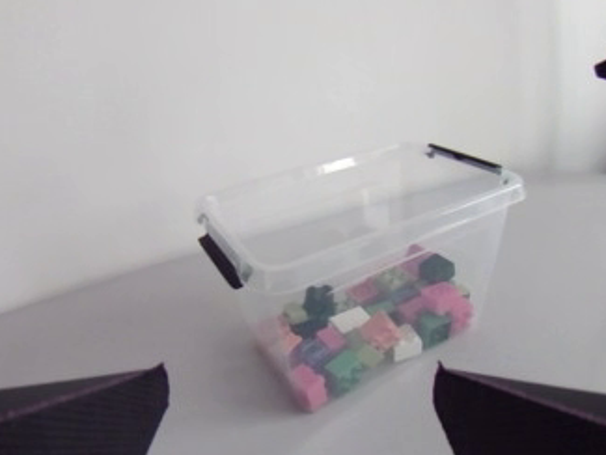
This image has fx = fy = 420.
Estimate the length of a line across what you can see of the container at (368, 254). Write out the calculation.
Real size ≈ 22.9 cm
Opposite edges: (335, 161), (431, 347)
Size in pixels = √((431 - 335)² + (347 - 161)²) = 209 px
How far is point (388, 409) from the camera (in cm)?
37.8
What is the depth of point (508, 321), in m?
0.45
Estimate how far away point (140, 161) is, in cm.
60.8
